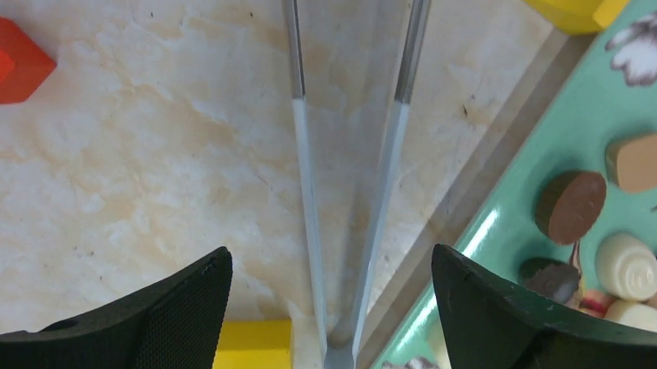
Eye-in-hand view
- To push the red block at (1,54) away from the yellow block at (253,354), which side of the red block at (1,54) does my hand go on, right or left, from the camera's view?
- right
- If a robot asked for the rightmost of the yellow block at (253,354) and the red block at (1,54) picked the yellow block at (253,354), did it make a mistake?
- no
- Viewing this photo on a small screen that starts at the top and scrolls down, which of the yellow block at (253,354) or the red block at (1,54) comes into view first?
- the red block
